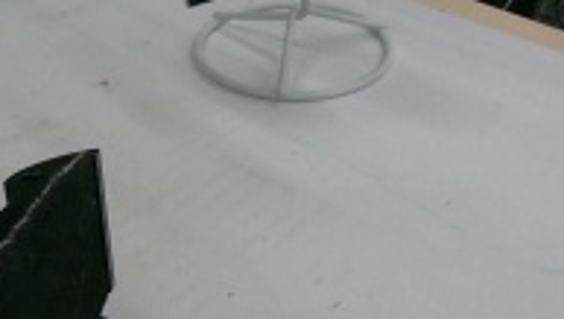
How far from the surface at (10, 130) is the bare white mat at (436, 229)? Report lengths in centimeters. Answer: Approximately 24.1 centimeters.
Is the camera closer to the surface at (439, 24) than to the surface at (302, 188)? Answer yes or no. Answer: no
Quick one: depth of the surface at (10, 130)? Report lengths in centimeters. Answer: Depth: 36.3 centimeters.
